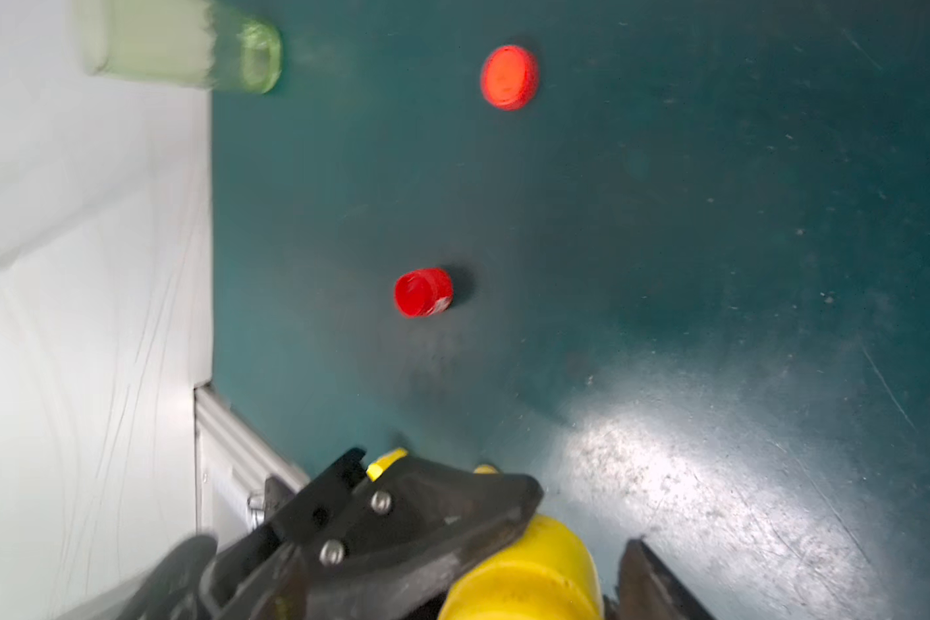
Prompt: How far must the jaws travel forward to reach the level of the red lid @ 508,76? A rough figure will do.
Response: That'd be 25cm.

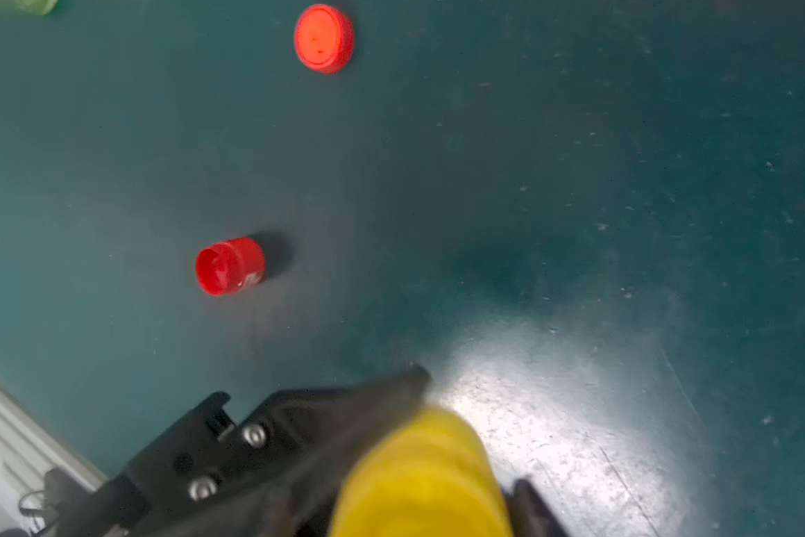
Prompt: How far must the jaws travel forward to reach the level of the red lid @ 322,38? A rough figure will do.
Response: That'd be 22cm.

